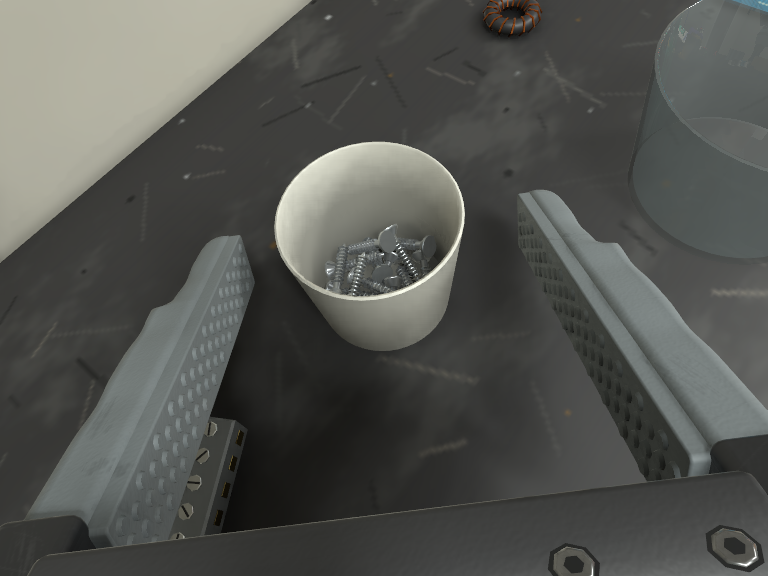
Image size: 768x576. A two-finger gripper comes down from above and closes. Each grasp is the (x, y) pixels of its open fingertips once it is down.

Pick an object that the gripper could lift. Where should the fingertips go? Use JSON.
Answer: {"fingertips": [[265, 294], [494, 244]]}

